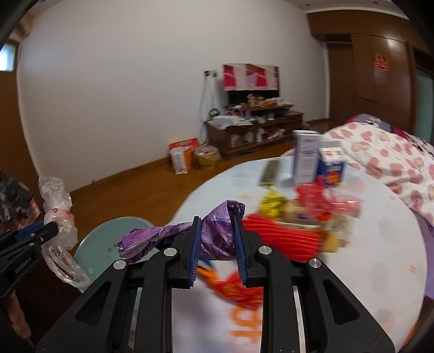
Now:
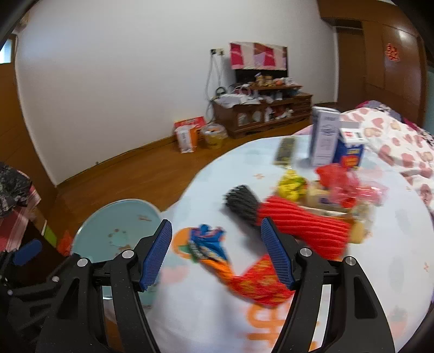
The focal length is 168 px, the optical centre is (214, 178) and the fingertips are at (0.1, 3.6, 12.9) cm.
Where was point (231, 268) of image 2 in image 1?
[216, 274]
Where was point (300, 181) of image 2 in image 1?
[280, 200]
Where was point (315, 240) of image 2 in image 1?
[287, 249]
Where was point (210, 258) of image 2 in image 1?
[199, 266]
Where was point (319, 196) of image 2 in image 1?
[297, 212]
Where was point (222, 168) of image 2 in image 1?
[212, 189]
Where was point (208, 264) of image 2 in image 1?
[198, 272]
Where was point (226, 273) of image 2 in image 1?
[212, 278]
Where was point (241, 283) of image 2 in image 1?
[224, 286]
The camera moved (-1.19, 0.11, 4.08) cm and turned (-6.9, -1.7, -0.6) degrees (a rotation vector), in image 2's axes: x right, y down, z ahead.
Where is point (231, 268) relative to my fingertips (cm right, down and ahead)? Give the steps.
Match in image 1: (216, 274)
Lens distortion: too large to triangulate
Depth by eye: about 18.8 cm
Right of the camera: about 2.1 cm
Down from the camera: about 11.2 cm
Offset = (right, down, depth) - fingertips = (2.1, 11.2, 18.8) - (0.1, 3.6, 12.9) = (2.0, 7.6, 5.9) cm
Would closing now pinch that exact spot? no
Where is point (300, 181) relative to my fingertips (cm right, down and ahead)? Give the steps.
Match in image 1: (280, 200)
Lens distortion: too large to triangulate
Depth by eye: about 25.7 cm
Right of the camera: about 14.6 cm
Down from the camera: about 0.5 cm
Offset = (right, down, depth) - fingertips = (14.6, 0.5, 25.7) - (0.1, 3.6, 12.9) = (14.5, -3.1, 12.8) cm
Would closing now pinch that exact spot? no
